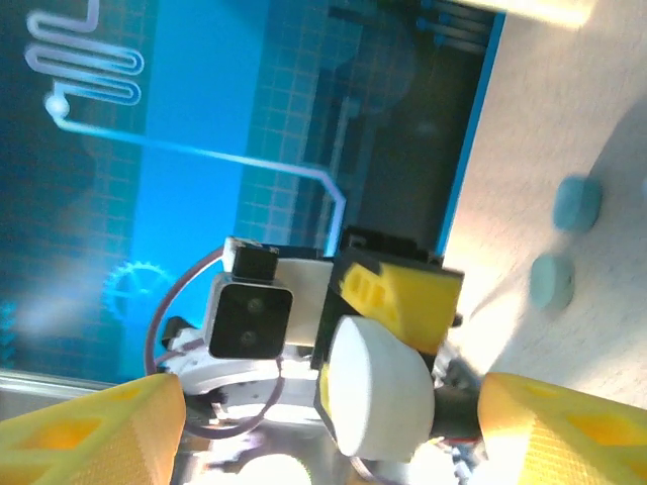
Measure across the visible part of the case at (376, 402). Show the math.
Physical size: about 4.6 cm
Endpoints: (376, 321), (376, 460)
Apparent size = 460 - 321 = 139 px
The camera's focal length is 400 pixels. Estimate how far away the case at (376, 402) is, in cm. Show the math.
Depth = focal length * physical size / apparent size = 400 * 4.6 / 139 = 13.2 cm
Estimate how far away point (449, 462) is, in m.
0.589
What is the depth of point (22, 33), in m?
0.679
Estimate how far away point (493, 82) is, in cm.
66.8
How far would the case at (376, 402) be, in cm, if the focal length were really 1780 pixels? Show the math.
Depth = focal length * physical size / apparent size = 1780 * 4.6 / 139 = 58.9 cm
